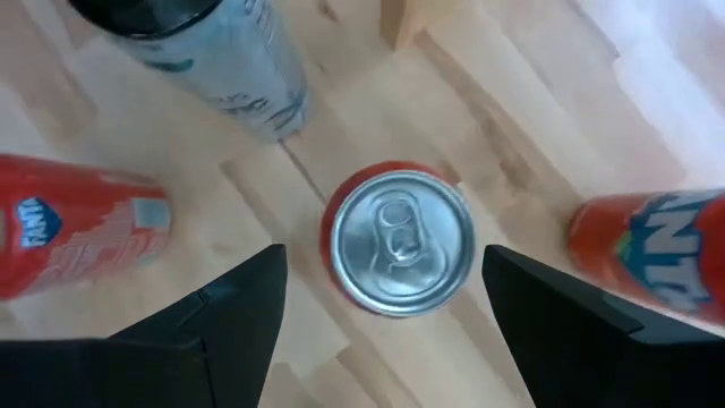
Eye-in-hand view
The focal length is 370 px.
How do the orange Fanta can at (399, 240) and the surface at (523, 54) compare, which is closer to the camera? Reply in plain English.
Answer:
The orange Fanta can at (399, 240), by the look of it.
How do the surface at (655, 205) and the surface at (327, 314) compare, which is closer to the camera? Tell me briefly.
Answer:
The surface at (655, 205), by the look of it.
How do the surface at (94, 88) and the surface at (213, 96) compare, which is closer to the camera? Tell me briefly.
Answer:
The surface at (213, 96), by the look of it.
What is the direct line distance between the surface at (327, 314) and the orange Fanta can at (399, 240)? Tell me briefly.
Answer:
~140 mm
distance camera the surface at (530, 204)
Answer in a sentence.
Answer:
The depth is 259 mm.
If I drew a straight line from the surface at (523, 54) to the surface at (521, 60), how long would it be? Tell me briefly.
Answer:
Estimated: 4 mm.
